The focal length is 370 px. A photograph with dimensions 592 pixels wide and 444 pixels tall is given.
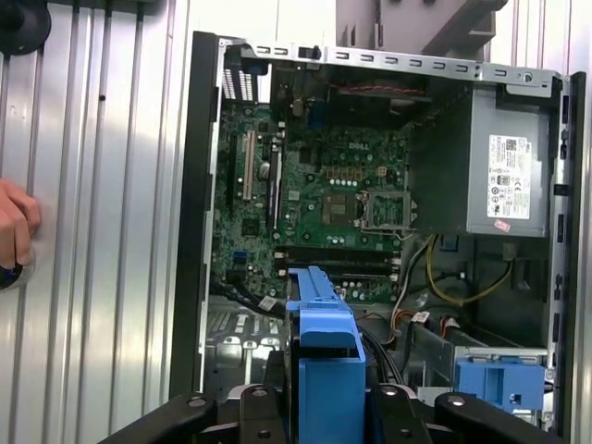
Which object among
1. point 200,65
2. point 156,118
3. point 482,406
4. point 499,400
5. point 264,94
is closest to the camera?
point 482,406

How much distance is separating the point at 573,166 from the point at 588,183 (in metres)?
0.021

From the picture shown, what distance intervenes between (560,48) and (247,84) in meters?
0.461

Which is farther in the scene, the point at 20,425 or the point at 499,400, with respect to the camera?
the point at 20,425

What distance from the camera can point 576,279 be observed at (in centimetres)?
33.3

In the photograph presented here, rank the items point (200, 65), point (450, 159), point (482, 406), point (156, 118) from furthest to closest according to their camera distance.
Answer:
point (156, 118)
point (450, 159)
point (200, 65)
point (482, 406)

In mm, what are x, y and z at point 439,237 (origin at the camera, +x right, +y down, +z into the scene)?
(197, 13, 496)

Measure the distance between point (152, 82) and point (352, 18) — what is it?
0.281 meters

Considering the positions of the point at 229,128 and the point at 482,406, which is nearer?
the point at 482,406

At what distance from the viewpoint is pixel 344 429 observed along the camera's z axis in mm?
117

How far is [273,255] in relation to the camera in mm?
464

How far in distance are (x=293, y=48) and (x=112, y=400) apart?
46.3 cm

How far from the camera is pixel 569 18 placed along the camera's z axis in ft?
1.719

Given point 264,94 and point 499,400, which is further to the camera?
point 264,94

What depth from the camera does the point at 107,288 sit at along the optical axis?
1.524ft

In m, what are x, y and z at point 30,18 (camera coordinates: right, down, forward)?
(-0.332, -0.264, 0.457)

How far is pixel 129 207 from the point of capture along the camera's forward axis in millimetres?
470

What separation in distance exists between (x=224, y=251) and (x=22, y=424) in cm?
32.8

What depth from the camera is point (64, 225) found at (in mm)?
463

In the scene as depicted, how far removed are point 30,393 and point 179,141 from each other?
0.367 metres

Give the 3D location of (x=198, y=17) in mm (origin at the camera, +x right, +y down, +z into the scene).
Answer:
(-128, -280, 483)

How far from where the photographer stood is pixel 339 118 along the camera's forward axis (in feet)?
1.306

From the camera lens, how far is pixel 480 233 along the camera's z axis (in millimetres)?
340
